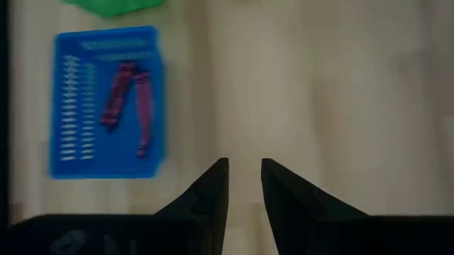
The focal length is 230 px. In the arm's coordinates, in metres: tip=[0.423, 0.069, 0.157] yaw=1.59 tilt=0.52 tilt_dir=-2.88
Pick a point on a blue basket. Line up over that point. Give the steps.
Blue basket: pixel (93, 152)
Where the gripper would land: (257, 167)
Gap right in the picture: about -0.195 m
Gap up in the picture: about 0.018 m
Picture right, in the arm's axes = (cos(yaw), sin(yaw)) = (cos(1.59), sin(1.59)) = (-0.019, 1.000)
Picture up, in the arm's axes = (-sin(yaw), cos(yaw)) = (-1.000, -0.019)
Move = gap right * picture right + gap up * picture up = -0.195 * (-0.019, 1.000) + 0.018 * (-1.000, -0.019) = (-0.014, -0.195) m
Target = tip + move = (0.423, 0.069) + (-0.014, -0.195) = (0.409, -0.126) m
Length of the move = sqrt((-0.014)^2 + (-0.195)^2) = 0.196 m
Lined up already (within 0.02 m)? 0.196 >= 0.02, so no
